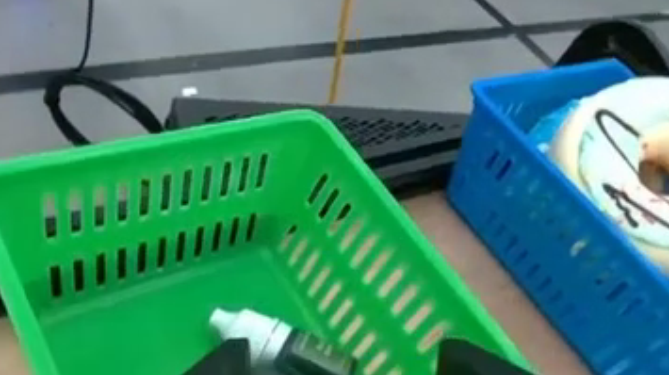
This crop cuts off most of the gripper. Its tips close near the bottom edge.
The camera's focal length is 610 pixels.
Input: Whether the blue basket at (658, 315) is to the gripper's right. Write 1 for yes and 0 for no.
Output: 1
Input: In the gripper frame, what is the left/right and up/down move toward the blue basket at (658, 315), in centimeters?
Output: Go 11.6 cm right and 3.5 cm down.
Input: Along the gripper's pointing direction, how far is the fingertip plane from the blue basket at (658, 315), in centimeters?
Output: 9.0 cm or so.
